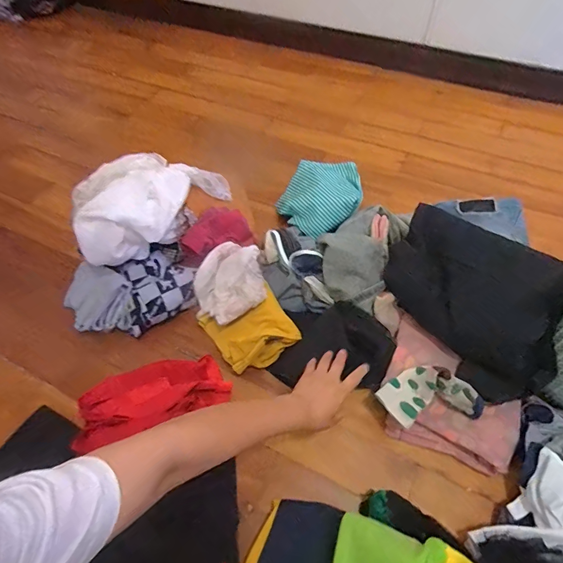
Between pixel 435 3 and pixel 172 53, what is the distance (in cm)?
90.0

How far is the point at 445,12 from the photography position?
1197 mm

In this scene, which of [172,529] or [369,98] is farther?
[369,98]

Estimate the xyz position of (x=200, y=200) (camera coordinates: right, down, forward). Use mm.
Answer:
(-179, -178, 843)

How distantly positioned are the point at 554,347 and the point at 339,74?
3.874 feet

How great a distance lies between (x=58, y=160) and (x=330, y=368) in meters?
1.265

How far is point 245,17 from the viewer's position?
1.402 metres

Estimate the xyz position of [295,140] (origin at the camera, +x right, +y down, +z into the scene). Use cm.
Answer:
(4.4, -43.4, 118.3)

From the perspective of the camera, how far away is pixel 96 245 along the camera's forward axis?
29.37 inches

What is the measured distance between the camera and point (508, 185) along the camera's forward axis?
3.442 feet

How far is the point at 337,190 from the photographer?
0.885 meters

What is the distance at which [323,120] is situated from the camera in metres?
1.189

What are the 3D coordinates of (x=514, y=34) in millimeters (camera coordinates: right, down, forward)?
(704, -747, 1156)

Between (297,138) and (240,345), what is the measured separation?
0.738 metres

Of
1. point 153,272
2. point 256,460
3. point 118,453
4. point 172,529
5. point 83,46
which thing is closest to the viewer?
point 118,453

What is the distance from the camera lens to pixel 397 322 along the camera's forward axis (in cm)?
73.7

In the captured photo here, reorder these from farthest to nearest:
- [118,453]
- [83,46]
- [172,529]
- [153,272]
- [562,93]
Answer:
1. [83,46]
2. [562,93]
3. [153,272]
4. [172,529]
5. [118,453]

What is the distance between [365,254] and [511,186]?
610 mm

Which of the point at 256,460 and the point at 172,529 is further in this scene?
the point at 256,460

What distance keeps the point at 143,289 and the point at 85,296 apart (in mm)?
121

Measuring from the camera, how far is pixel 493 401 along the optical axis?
637 mm

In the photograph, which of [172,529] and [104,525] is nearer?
[104,525]

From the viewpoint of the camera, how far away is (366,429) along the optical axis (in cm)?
68.6
